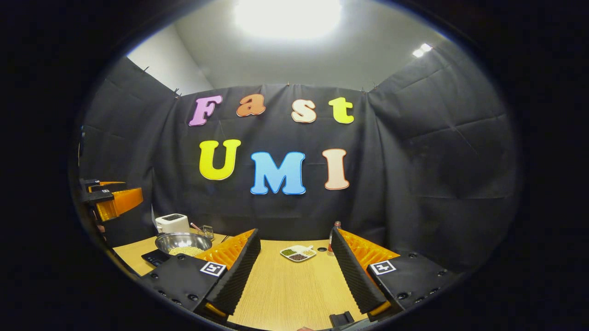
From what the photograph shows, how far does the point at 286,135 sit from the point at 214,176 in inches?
22.76

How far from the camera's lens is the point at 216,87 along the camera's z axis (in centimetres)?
221.9

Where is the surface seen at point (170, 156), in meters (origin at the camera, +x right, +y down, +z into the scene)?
(-1.008, -0.112, 0.872)

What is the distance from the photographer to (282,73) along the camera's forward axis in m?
2.17

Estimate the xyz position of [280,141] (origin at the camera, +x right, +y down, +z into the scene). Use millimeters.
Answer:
(-103, -209, 957)

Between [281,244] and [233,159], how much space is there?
680 millimetres

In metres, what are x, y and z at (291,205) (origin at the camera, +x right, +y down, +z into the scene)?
(-0.025, 0.258, 0.898)

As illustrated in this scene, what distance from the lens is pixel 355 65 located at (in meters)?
1.79

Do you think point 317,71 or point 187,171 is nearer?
point 187,171

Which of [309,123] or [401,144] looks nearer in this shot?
[401,144]

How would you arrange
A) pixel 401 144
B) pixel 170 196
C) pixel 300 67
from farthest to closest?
1. pixel 300 67
2. pixel 170 196
3. pixel 401 144

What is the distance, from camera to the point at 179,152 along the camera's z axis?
886 mm

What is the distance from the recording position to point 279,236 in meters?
0.86

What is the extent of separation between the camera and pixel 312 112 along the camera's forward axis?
3.324 feet

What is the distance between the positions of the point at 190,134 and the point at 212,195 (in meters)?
0.57

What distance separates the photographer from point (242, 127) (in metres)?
0.96

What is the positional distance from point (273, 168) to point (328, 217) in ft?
1.64

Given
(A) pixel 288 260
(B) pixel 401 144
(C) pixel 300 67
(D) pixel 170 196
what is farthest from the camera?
(C) pixel 300 67

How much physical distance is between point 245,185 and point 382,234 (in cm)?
95.3

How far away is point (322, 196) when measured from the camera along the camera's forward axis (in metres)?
0.91

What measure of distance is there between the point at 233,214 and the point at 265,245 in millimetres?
309

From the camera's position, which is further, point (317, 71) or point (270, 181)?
point (317, 71)

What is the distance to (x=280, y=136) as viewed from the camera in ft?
3.16
